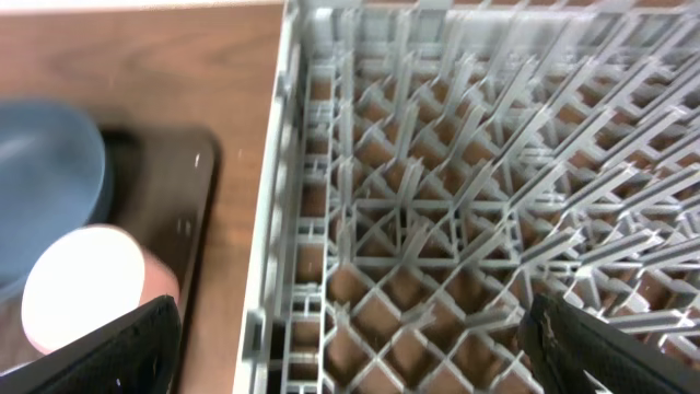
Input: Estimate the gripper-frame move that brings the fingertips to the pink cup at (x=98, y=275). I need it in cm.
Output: left: 16.5 centimeters; down: 7.4 centimeters; forward: 11.7 centimeters
